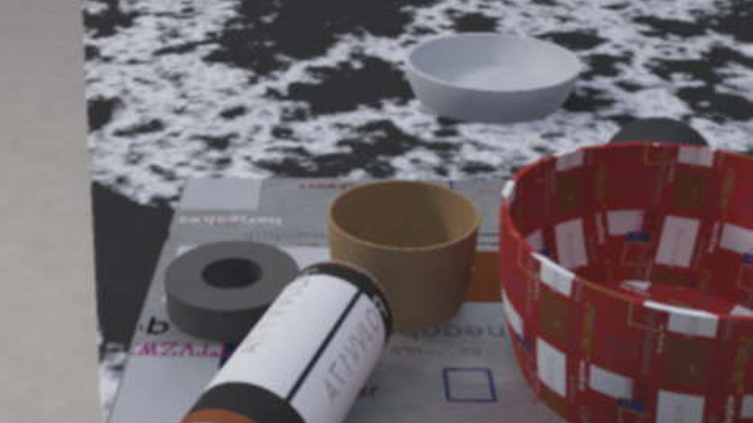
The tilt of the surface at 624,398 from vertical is 12 deg.
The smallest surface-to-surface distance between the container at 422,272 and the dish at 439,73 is 0.201 m.
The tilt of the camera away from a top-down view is 63 deg.
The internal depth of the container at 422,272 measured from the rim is 0.047 m.
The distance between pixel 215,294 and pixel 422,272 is 0.103 m.
